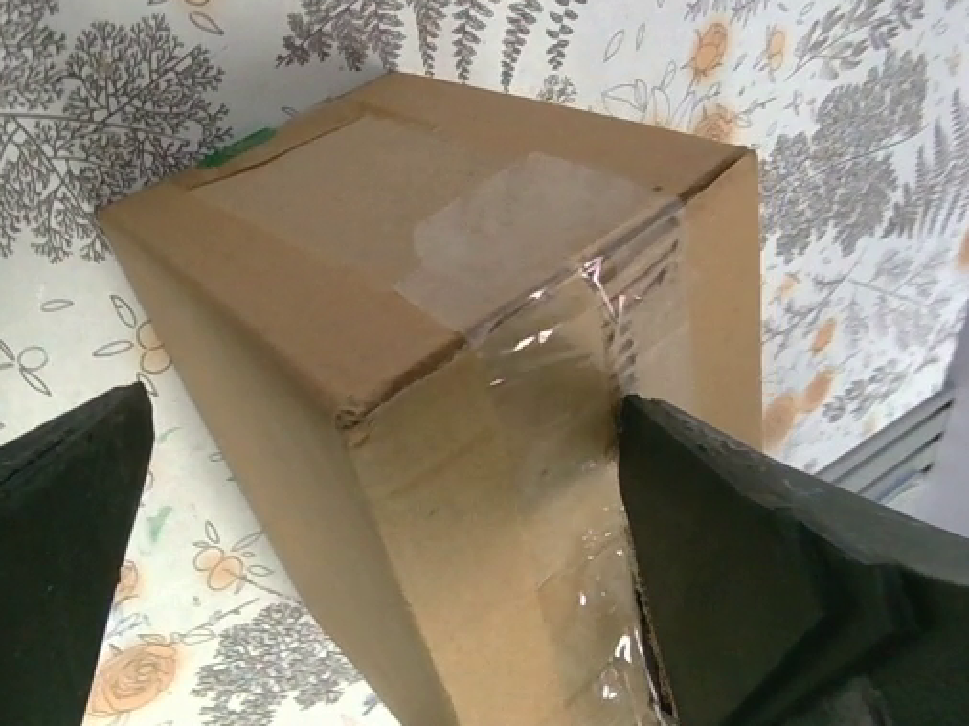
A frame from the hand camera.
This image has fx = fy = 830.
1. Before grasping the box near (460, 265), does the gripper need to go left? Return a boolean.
False
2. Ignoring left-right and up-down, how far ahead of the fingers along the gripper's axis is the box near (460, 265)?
14 mm
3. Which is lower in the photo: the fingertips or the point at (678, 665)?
The point at (678, 665)
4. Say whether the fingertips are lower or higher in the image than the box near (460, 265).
Lower
